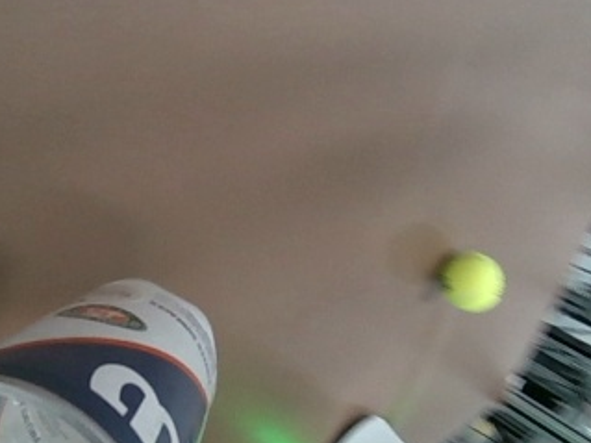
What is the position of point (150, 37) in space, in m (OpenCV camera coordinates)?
(-0.076, -0.096, 0.378)

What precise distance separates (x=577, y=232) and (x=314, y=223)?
85.6 cm

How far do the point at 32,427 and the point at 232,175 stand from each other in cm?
30.2

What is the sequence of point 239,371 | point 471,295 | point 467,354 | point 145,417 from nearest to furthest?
point 145,417 < point 239,371 < point 471,295 < point 467,354

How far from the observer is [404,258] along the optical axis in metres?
0.775

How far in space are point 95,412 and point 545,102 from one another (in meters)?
0.824

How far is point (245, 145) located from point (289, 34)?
0.075m

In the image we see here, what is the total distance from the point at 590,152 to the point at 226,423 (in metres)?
0.750

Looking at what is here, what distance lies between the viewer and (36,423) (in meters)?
0.197

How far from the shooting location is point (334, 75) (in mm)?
522

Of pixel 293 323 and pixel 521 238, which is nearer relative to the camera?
pixel 293 323

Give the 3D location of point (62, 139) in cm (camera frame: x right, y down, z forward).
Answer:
(-11.9, -4.2, 35.9)

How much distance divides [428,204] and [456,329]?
340 mm

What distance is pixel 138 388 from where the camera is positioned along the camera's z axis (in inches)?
6.51

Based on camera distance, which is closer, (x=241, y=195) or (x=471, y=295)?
(x=241, y=195)

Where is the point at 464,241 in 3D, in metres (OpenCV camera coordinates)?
(0.198, 0.026, 0.889)

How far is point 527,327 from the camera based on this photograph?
1365 mm

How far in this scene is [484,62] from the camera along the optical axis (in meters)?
0.701

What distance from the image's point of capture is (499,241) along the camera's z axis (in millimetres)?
998

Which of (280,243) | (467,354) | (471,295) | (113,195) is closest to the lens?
(113,195)

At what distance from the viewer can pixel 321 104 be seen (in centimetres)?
52.6

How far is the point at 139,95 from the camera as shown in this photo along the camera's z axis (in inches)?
15.30

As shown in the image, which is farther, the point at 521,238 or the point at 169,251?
the point at 521,238
